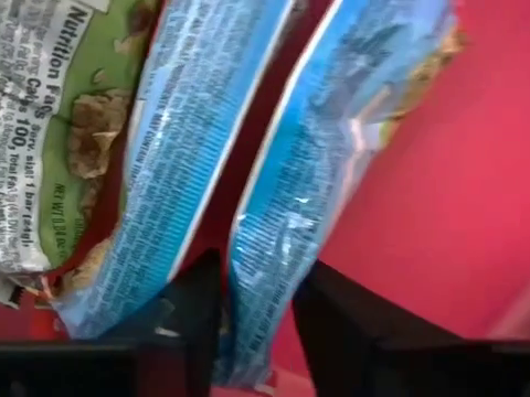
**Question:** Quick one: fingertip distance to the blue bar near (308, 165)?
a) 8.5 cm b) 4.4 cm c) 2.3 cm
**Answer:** b)

